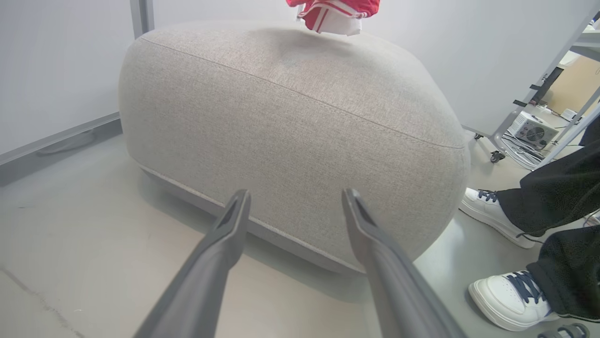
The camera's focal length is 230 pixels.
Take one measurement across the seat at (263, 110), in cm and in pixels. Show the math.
Real size ≈ 52.3 cm
Edges: (130, 45), (458, 205)
Size in the image = √((458 − 130)² + (205 − 45)²) = 365 px
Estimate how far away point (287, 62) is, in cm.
30.5
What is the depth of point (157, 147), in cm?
37.2
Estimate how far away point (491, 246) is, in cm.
66.4
